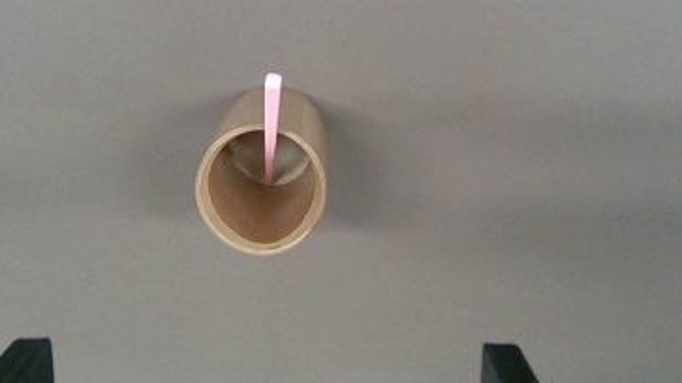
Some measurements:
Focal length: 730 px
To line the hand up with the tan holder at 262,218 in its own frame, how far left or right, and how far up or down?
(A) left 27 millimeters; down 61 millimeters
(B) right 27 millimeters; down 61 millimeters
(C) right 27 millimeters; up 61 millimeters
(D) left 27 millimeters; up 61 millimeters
A
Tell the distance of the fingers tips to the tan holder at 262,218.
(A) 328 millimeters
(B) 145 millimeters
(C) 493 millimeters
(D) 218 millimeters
A
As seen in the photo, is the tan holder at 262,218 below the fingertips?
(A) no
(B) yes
A
